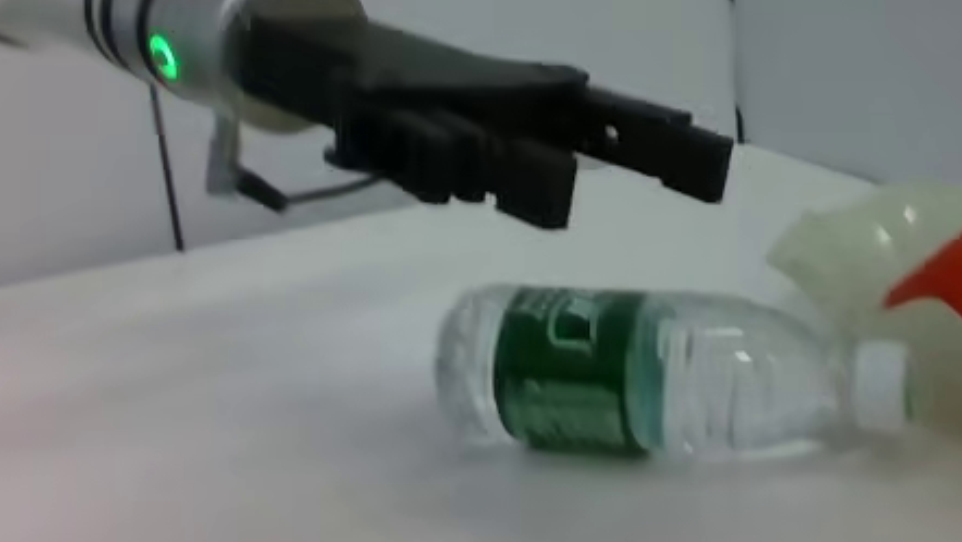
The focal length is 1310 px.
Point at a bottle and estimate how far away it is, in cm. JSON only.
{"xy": [664, 377], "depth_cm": 47.1}
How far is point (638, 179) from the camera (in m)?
0.915
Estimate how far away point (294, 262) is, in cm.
79.1
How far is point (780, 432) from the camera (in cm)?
47.2
